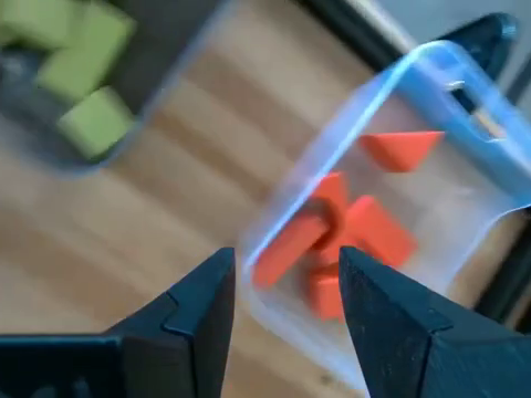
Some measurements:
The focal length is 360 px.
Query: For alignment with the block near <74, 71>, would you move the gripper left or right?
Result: I'd say left.
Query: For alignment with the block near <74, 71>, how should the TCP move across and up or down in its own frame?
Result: It's 4.9 inches left and 2.1 inches up.
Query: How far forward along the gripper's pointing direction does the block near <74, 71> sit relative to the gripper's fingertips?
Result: About 5.5 inches, forward only.
